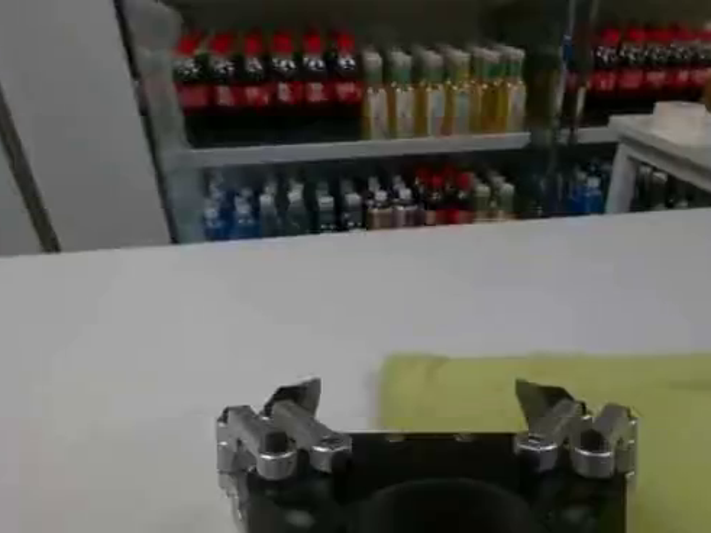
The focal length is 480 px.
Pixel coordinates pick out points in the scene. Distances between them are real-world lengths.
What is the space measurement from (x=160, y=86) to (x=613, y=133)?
1088 mm

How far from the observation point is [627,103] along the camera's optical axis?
4.096 ft

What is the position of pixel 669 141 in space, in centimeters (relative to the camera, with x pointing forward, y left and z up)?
(88.8, -61.5, 24.5)

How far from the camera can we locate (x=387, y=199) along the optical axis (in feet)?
4.186

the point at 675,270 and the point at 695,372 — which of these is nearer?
the point at 695,372

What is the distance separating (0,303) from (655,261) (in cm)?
61.0

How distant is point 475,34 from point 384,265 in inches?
48.85

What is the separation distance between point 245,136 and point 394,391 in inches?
39.79

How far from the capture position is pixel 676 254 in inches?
18.17

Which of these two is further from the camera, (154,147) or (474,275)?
(154,147)

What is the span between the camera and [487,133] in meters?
1.230

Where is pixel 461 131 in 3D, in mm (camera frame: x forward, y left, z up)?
(1218, -274, 348)

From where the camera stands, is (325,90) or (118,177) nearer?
(325,90)

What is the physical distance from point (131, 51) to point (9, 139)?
974 mm

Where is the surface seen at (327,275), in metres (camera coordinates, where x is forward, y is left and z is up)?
(0.459, 0.025, -0.009)

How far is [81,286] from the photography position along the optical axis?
464 millimetres

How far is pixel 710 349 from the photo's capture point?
327mm

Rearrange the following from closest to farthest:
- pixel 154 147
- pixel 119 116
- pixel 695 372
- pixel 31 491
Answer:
pixel 31 491 → pixel 695 372 → pixel 154 147 → pixel 119 116

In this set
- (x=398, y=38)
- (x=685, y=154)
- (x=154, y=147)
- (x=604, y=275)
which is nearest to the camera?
(x=604, y=275)

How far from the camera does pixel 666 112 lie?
0.975 metres

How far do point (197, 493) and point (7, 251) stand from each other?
1990mm

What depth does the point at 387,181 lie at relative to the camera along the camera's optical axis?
4.504ft

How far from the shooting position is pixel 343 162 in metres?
1.430
